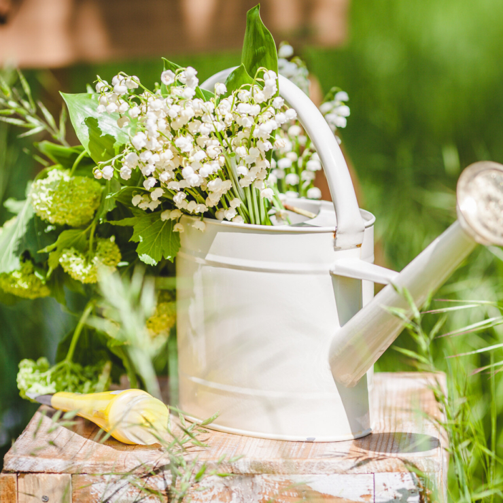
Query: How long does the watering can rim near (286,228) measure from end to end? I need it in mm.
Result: 167 mm or so.
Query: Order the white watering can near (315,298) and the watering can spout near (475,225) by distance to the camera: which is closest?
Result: the watering can spout
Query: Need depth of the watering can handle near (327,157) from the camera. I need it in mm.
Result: 696 mm, roughly.
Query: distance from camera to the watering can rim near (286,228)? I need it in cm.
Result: Estimated at 69.4 cm.
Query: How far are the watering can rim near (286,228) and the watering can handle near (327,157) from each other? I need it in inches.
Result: Around 2.7 in.
